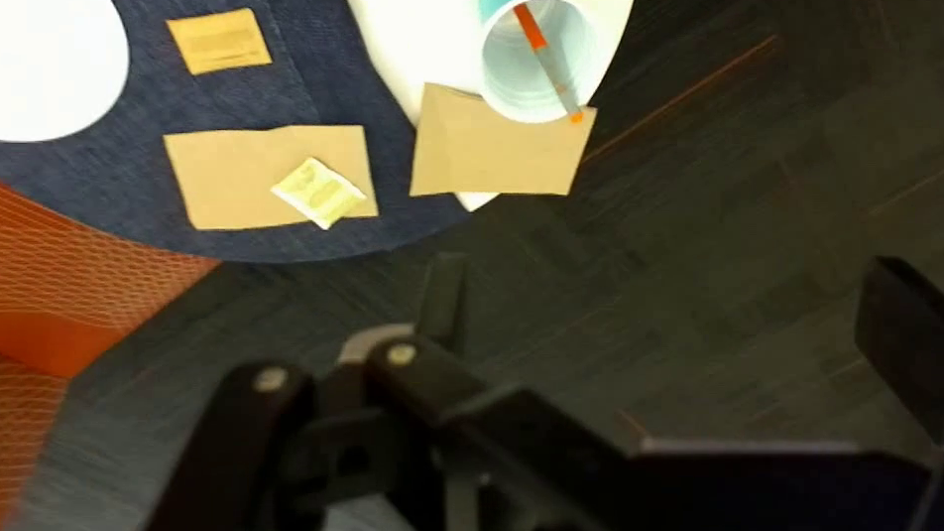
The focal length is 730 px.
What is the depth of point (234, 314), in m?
1.723
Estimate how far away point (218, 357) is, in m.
1.800
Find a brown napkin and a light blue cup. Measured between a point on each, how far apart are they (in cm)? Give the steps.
Brown napkin: pixel (485, 153), depth ≈ 68.0 cm
Light blue cup: pixel (516, 91), depth ≈ 54.2 cm
Offset in the image plane ≈ 4.8 cm
Depth offset = 68.0 - 54.2 = 13.8 cm
Straight-line distance = √(offset in the image plane² + depth offset²) = √(4.8² + 13.8²) = 14.6 cm
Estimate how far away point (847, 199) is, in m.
1.844
